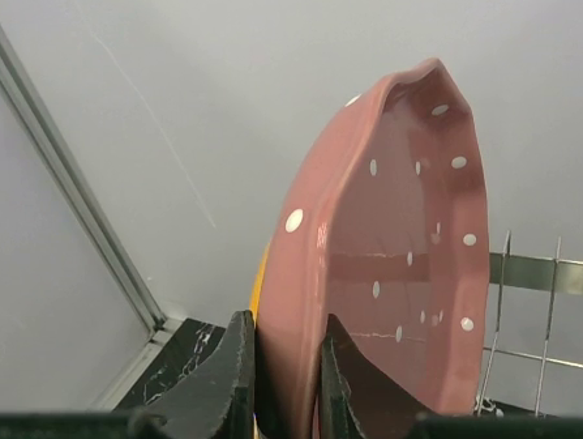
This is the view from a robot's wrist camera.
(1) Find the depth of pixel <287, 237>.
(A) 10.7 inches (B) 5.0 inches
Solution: B
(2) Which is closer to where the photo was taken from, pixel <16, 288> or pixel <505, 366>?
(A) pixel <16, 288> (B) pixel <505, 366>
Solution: B
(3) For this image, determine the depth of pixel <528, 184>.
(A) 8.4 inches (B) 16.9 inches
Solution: B
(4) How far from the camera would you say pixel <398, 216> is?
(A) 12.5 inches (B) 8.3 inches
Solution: B
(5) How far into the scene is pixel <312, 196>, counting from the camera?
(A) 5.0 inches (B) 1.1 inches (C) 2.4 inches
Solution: A
